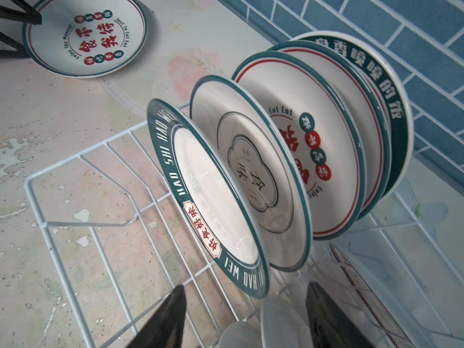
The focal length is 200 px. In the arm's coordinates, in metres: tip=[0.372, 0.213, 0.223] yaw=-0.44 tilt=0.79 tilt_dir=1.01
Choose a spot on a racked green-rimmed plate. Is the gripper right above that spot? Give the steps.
Racked green-rimmed plate: pixel (214, 196)
Spot straight below the gripper: (226, 268)
Gap right in the image ≈ -0.018 m
Gap up in the image ≈ 0.076 m
Image right, in the arm's axes = (cos(yaw), sin(yaw)) = (cos(-0.44), sin(-0.44)) = (0.905, -0.426)
Image up, in the arm's axes = (-sin(yaw), cos(yaw)) = (0.426, 0.905)
Move = gap right · image right + gap up · image up = -0.018 · (0.905, -0.426) + 0.076 · (0.426, 0.905) = (0.016, 0.076) m
New position = tip + move = (0.372, 0.213) + (0.016, 0.076) = (0.388, 0.289) m
Distance to move = √(0.016² + 0.076²) = 0.078 m
Lined up (within 0.02 m)? 0.078 ≥ 0.02, so no
